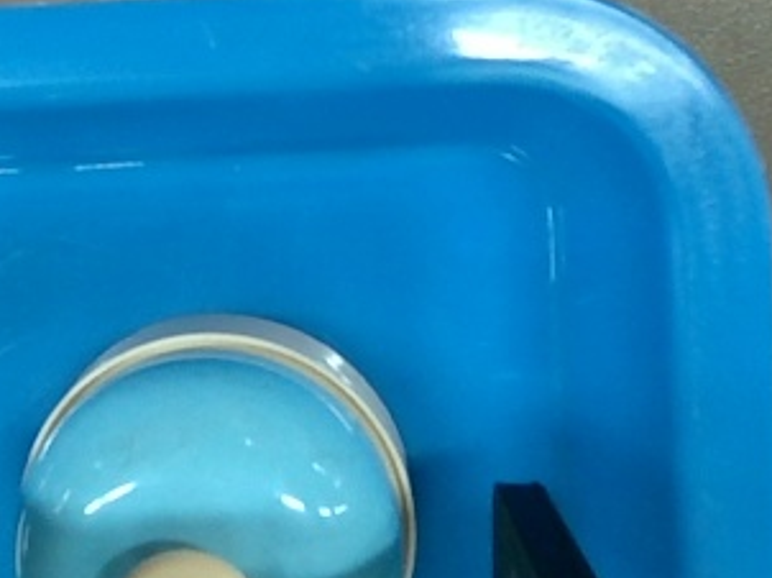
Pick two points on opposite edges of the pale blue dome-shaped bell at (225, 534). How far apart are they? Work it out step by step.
True size ≈ 5.8 cm
Edge pixels: (19, 534), (415, 534)
Size in the image = 415 − 19 = 396 px
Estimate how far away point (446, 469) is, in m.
0.17
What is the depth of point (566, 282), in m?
0.16
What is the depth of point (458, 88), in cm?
13.5
